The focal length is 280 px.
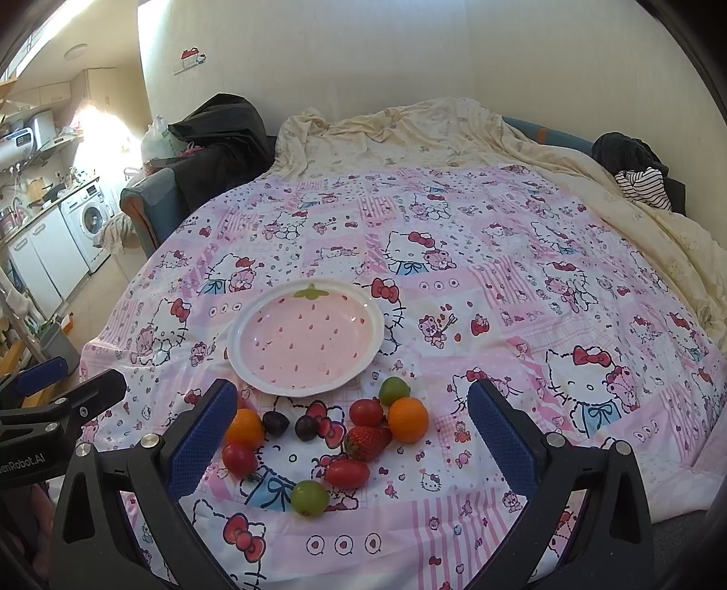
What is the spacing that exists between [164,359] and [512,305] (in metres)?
0.49

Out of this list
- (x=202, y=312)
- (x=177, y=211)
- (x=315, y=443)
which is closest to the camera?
(x=315, y=443)

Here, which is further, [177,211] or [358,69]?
[358,69]

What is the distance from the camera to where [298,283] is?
1.370 ft

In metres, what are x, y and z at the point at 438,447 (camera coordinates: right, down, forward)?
(0.079, 0.133, 0.223)

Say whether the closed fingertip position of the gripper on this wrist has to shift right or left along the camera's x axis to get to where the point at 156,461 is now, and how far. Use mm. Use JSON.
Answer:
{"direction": "left", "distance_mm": 57}

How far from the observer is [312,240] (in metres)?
0.55

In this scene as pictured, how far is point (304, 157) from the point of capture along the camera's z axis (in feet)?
3.94

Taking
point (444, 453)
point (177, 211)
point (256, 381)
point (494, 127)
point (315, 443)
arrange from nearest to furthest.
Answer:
point (444, 453), point (315, 443), point (256, 381), point (177, 211), point (494, 127)

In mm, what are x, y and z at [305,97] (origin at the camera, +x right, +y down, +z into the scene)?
(-267, -1164, 1267)

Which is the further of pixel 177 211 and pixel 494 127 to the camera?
pixel 494 127

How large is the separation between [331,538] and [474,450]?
0.476ft

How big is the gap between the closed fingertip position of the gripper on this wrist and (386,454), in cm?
15.1

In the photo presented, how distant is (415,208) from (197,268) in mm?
473

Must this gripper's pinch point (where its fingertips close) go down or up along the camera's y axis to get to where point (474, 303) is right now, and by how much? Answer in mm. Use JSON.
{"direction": "up", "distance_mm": 34}

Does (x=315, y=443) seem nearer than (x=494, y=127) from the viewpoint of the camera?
Yes

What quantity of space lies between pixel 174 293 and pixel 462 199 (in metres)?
0.66

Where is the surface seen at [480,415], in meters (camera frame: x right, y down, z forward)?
(0.051, 0.046, 0.097)

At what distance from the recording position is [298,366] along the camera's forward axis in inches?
13.07

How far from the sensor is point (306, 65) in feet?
3.74

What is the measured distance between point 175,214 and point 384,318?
611 mm

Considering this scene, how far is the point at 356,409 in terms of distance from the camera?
0.26 meters

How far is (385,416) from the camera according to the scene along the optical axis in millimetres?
254

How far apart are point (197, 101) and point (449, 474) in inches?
75.41

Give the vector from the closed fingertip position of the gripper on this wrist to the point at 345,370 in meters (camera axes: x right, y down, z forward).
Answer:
(-0.009, 0.042, 0.186)

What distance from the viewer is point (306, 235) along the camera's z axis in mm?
564

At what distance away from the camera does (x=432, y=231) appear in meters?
0.51
